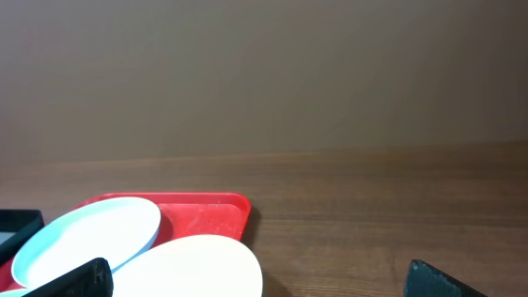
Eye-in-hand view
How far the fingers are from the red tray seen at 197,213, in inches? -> 14.6 in
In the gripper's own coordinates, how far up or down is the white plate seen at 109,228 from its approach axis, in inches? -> down: 7.9 in
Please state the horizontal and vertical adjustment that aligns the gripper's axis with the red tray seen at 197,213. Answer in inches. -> left: 3.6 in / down: 7.4 in
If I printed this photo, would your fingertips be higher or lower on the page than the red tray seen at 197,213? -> lower
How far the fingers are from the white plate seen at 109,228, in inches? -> 16.2 in
